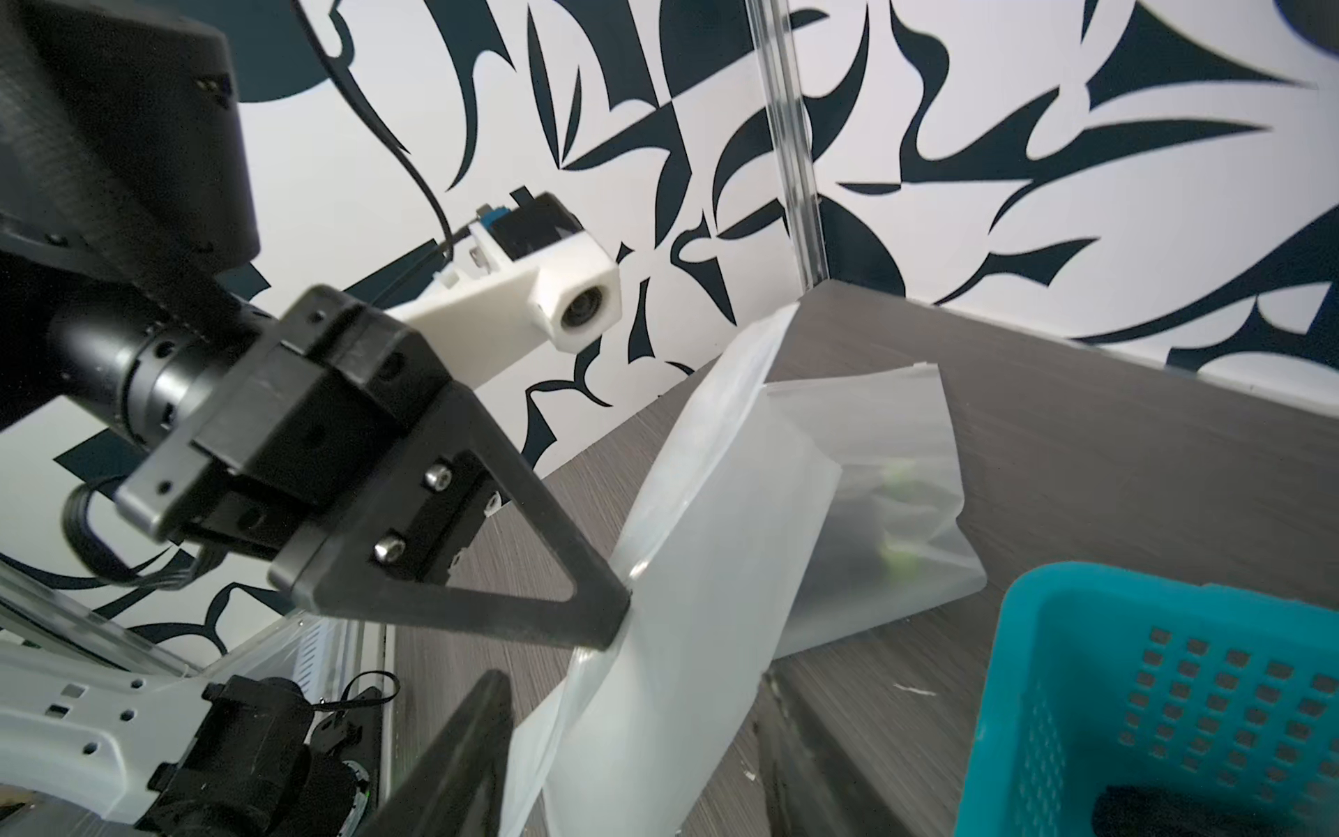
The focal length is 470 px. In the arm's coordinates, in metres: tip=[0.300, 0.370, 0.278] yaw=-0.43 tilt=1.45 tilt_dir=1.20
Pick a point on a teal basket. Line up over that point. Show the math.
Teal basket: pixel (1159, 651)
Going straight down, the gripper lands: below the picture
Error right in the picture: about 0.168 m
Error up in the picture: about 0.067 m
Picture right, in the arm's axes = (cos(yaw), sin(yaw)) = (cos(-0.43), sin(-0.43)) = (0.909, -0.417)
Picture up, in the arm's axes = (-sin(yaw), cos(yaw)) = (0.417, 0.909)
Move = error right * picture right + error up * picture up = 0.168 * (0.909, -0.417) + 0.067 * (0.417, 0.909) = (0.181, -0.009) m
New position = tip + move = (0.300, 0.370) + (0.181, -0.009) = (0.481, 0.361) m
Length of the move = sqrt(0.181^2 + (-0.009)^2) = 0.181 m
Lined up before moving (within 0.02 m)? 0.181 >= 0.02, so no
